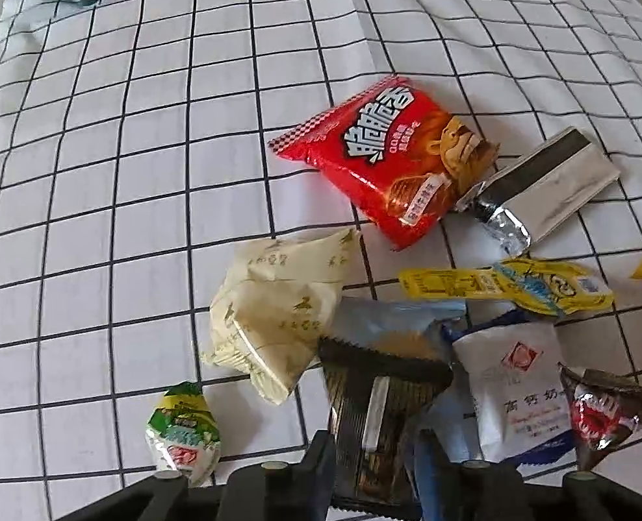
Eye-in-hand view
Input: dist the silver pack at (542, 193) to the white milk packet at (522, 394)?
[A] 27mm [B] 120mm [C] 254mm [D] 57mm
Output: B
Input: If you stretched a string from the cream packet at (275, 309) straight to the red chip bag at (393, 153), how long would it be?
[A] 214mm [B] 113mm
Output: B
Input: What's the camera depth reading for the point at (82, 272)?
[A] 132mm [B] 257mm [C] 35mm [D] 68mm
Output: B
Input: Which lies at the greater depth: the yellow strip at (502, 283) or the cream packet at (275, 309)?
[A] the cream packet [B] the yellow strip
Output: B
Input: The green-white sweet at (182, 433) from the yellow strip at (502, 283), distance?
[A] 79mm [B] 171mm
Output: B
